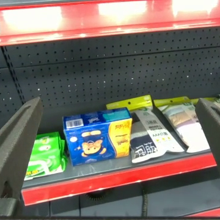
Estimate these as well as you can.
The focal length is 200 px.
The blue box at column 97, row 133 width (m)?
I'd put it at 0.156 m.
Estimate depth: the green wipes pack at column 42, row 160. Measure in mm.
The green wipes pack at column 42, row 160 sits about 463 mm away.
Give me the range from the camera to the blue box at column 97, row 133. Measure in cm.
It's roughly 47.5 cm from the lens.
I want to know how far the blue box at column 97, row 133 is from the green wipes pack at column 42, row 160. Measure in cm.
Around 14.2 cm, point to point.
